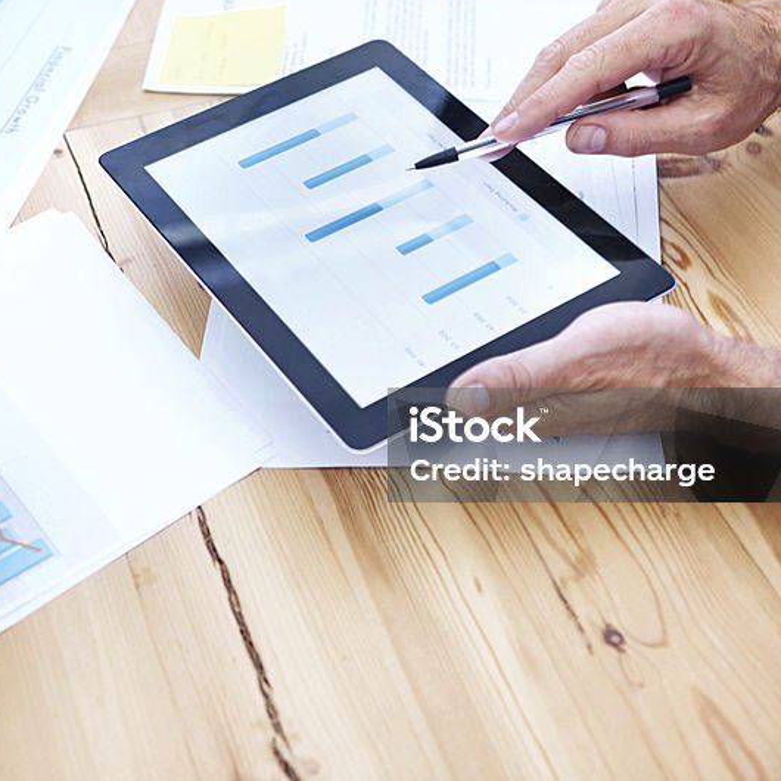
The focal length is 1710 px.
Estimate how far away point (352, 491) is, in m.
0.746
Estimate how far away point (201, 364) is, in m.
0.789
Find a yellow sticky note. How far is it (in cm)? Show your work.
Location: (226, 47)
Endpoints: (162, 64), (286, 34)
Apparent span = sqrt((286 - 162)^2 + (64 - 34)^2) = 128 px
Physical span: about 7.0 cm
Distance from the camera = focal length * physical span / apparent span = 1710 * 7.0 / 128 = 93.5 cm
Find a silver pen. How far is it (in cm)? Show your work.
Location: (565, 121)
Endpoints: (411, 168), (688, 81)
Apparent span = sqrt((688 - 411)^2 + (168 - 81)^2) = 290 px
Physical span: about 14.2 cm
Distance from the camera = focal length * physical span / apparent span = 1710 * 14.2 / 290 = 83.7 cm
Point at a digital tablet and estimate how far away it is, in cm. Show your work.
Location: (372, 232)
Endpoints: (105, 155), (666, 291)
Apparent span = sqrt((666 - 105)^2 + (291 - 155)^2) = 577 px
Physical span: about 26.7 cm
Distance from the camera = focal length * physical span / apparent span = 1710 * 26.7 / 577 = 79.1 cm
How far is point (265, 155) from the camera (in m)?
0.829
